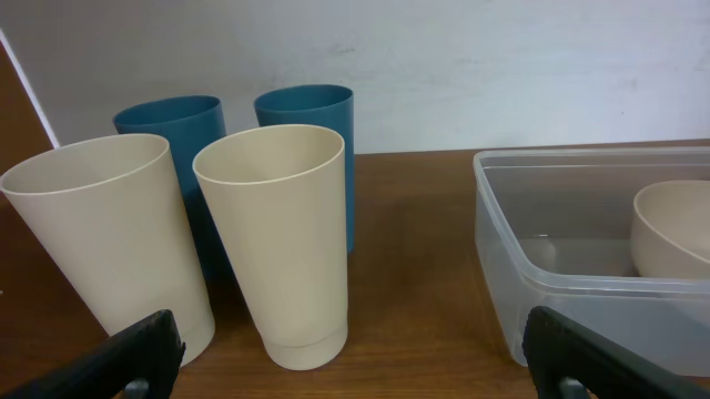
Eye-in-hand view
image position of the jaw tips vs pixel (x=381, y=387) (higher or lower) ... higher
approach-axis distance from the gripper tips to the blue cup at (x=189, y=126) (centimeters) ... 21.2
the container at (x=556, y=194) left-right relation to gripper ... right
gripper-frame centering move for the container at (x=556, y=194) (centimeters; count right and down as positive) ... 20.4, 8.3
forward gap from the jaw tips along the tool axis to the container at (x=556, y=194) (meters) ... 0.260
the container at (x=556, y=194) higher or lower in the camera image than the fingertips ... higher
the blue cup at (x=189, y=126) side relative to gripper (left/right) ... left
